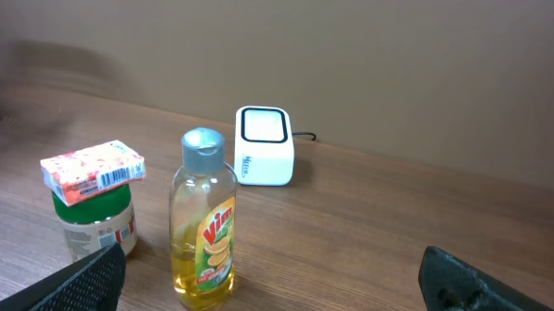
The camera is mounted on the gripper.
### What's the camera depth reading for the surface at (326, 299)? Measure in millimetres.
Looks like 303 mm.

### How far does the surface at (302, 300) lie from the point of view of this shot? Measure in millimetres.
Roughly 300 mm.

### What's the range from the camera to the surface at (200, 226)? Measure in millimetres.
Roughly 235 mm from the viewpoint.

